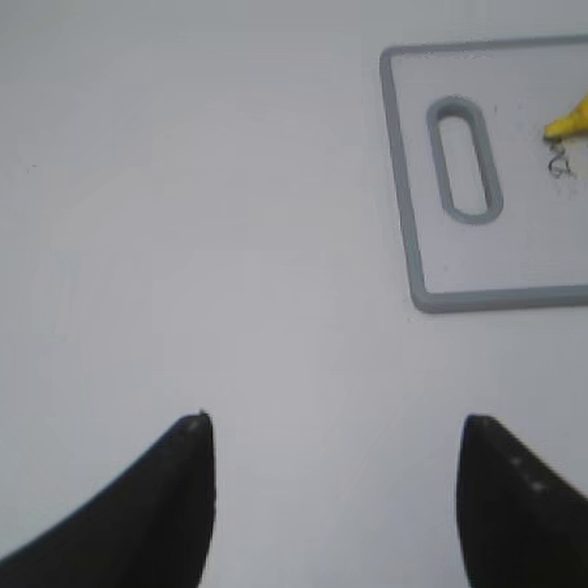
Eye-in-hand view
In the left-right direction, the grey slot handle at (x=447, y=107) is displaced from the claw by 86 millimetres right.
Laterally, the cutting board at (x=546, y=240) lies away from the gripper tips by 138 millimetres right.
For the jaws to point directly at the grey slot handle, the camera frame direction is up.
The along-axis distance from the fingertips to the cutting board works out to 292 millimetres.
